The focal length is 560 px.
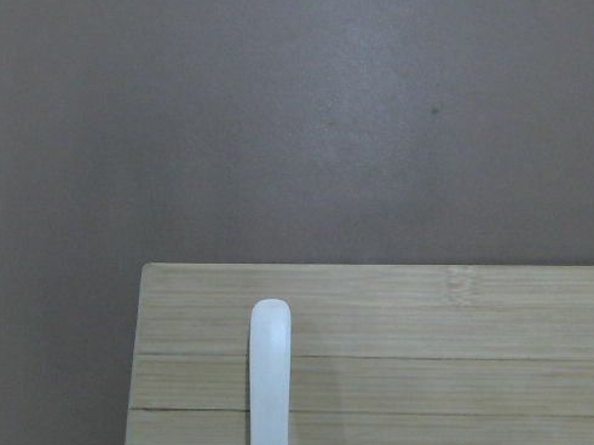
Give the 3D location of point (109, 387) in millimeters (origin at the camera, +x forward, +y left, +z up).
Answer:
(250, 84, -74)

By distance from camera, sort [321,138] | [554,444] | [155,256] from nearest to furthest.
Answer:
[554,444], [155,256], [321,138]

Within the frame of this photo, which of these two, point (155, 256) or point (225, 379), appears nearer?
point (225, 379)

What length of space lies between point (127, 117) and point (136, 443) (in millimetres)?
162

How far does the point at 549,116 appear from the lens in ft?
0.97

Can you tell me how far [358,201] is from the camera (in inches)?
11.03

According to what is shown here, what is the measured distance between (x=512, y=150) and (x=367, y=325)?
4.85 inches

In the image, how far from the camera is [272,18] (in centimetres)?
31.4

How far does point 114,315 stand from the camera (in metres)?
0.26

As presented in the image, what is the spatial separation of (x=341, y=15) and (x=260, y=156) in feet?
0.32

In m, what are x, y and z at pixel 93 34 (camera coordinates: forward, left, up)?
(0.310, 0.113, 0.105)

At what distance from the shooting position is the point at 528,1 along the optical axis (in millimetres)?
319

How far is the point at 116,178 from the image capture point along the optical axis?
28.3 centimetres

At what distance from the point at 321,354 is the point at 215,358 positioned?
4.5cm

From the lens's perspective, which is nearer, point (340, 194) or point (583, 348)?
point (583, 348)

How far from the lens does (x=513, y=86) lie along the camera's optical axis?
30.2 centimetres

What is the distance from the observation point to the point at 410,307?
9.70 inches

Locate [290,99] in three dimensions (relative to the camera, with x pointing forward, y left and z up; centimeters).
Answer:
(29.8, 0.3, 6.5)

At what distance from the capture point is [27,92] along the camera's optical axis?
0.30 metres

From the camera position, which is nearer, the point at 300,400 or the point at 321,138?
the point at 300,400

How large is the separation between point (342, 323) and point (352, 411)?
0.04m

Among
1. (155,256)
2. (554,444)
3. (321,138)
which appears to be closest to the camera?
(554,444)
